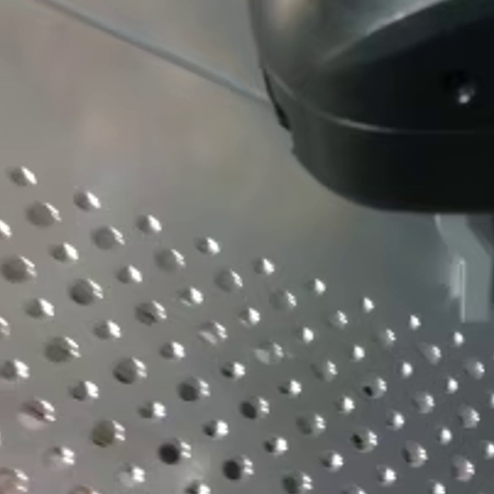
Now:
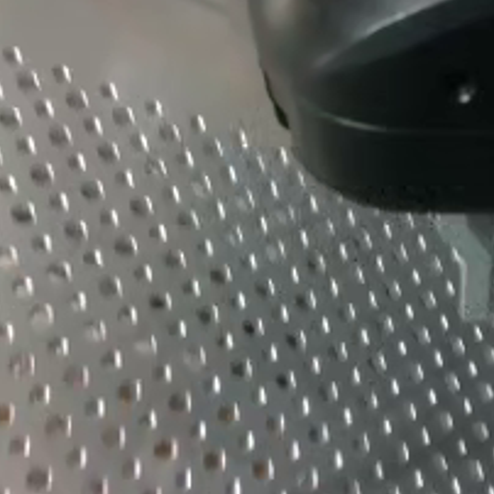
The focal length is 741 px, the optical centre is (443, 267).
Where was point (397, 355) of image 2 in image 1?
out of view
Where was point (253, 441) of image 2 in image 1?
out of view
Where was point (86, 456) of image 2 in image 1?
out of view
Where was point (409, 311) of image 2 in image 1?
[441, 485]
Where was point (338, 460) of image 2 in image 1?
out of view
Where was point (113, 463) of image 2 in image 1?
out of view
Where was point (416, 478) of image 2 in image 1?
out of view
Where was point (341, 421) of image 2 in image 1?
out of view
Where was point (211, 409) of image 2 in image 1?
out of view
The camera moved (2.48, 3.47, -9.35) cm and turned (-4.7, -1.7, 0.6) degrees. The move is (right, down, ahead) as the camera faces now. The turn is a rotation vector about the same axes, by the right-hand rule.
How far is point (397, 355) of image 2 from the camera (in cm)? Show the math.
In image 1: out of view, so can't triangulate
Depth by eye ≈ 35.7 cm
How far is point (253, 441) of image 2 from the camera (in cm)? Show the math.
In image 1: out of view, so can't triangulate
Depth by eye ≈ 31.5 cm
